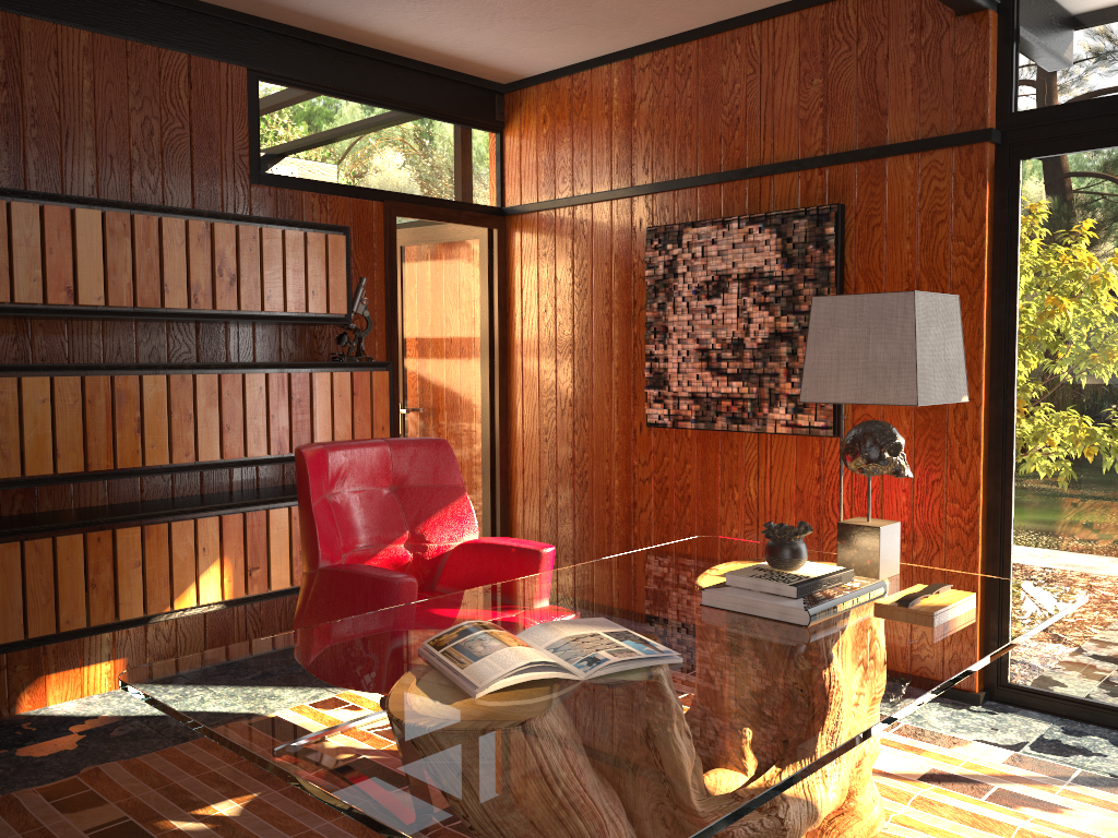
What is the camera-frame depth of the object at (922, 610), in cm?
217.7
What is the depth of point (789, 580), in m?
2.280
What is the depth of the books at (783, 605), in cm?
228.3
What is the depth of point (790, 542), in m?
2.251
